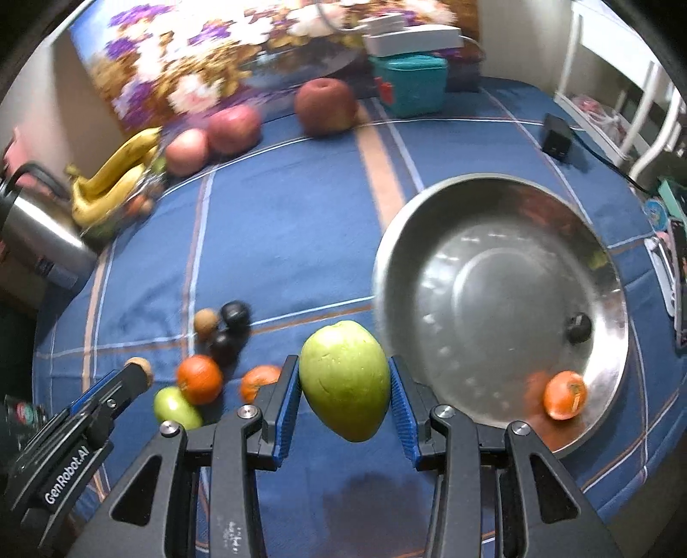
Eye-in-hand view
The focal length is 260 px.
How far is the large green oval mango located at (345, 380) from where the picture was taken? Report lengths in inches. Close to 4 inches.
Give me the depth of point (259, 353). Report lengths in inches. About 8 inches from the camera.
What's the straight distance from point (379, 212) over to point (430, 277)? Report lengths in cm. Straight line: 8 centimeters.
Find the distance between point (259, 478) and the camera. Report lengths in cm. It's roughly 16 centimeters from the lens.
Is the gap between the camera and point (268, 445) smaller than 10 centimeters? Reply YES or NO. YES
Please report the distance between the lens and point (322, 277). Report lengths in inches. Roughly 8 inches from the viewpoint.
